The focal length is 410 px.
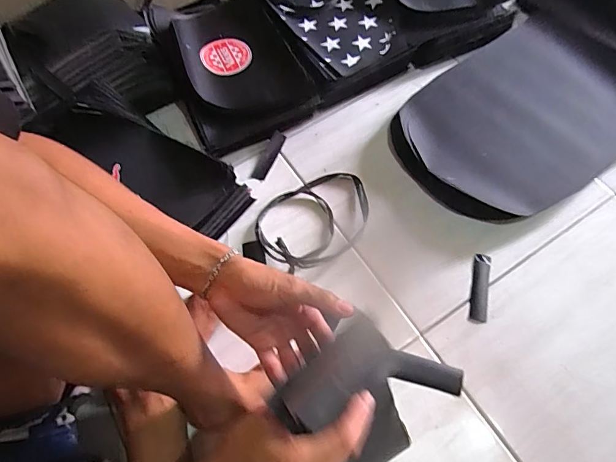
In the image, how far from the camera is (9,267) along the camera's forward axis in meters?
0.173

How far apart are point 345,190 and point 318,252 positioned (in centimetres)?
12.3

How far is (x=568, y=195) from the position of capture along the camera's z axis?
2.077ft

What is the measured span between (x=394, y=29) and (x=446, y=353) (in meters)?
0.573

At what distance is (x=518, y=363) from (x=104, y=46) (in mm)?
779

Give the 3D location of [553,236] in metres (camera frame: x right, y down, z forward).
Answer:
(0.371, 0.008, 0.611)

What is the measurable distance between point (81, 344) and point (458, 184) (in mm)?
560

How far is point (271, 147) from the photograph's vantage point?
71.0 cm

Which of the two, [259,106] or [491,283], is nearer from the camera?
[491,283]

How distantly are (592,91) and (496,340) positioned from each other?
1.606ft

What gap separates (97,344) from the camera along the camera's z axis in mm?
250

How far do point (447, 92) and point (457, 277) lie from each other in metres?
0.333

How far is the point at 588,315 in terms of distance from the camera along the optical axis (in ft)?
1.839

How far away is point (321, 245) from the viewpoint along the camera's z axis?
2.023 feet

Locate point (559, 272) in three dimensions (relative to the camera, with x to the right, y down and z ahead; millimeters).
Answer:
(368, 61, 591)

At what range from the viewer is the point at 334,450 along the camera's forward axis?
0.319 m

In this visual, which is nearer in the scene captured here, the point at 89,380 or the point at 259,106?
the point at 89,380

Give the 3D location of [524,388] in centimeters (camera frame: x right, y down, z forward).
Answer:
(28.1, 20.4, 52.7)

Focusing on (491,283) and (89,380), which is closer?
(89,380)

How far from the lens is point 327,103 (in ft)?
2.396

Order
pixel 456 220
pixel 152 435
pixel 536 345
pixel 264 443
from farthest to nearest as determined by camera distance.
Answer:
pixel 456 220 > pixel 536 345 > pixel 152 435 > pixel 264 443

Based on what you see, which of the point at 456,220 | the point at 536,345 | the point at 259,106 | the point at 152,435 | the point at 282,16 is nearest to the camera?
the point at 152,435

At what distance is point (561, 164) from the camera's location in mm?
656
